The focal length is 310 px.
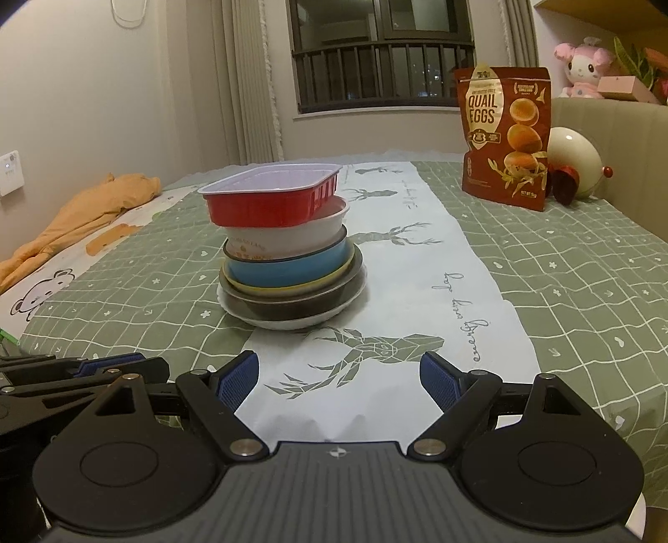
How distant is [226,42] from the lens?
1.820m

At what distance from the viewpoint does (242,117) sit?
2157 mm

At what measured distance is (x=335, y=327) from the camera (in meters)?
0.324

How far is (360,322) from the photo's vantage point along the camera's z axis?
0.327 m

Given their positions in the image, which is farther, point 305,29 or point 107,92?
point 305,29

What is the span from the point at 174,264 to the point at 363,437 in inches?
18.46

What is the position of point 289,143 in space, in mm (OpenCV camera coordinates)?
(-394, -1117, 2285)

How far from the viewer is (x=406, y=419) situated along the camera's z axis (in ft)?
0.714

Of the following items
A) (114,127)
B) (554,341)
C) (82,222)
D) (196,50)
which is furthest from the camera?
(196,50)

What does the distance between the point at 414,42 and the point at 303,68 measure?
35.19 inches

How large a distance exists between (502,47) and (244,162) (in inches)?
87.85

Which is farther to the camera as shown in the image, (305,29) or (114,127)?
(305,29)

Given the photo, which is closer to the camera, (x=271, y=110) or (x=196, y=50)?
(x=196, y=50)

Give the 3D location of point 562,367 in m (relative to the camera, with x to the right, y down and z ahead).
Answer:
(0.208, 0.079, 0.229)

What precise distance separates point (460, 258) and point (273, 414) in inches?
13.10

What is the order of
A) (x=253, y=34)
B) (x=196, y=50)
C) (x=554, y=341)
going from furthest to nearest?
(x=253, y=34) > (x=196, y=50) > (x=554, y=341)

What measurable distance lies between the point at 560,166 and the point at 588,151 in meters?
0.107

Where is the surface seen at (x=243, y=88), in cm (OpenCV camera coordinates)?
(-75.9, -154.4, 203.6)

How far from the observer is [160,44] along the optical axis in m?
1.256

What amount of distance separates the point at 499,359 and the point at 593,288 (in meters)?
0.218

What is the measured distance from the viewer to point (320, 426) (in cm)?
22.1

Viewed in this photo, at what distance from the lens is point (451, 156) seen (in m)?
1.264

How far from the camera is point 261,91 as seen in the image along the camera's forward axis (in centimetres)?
204.6
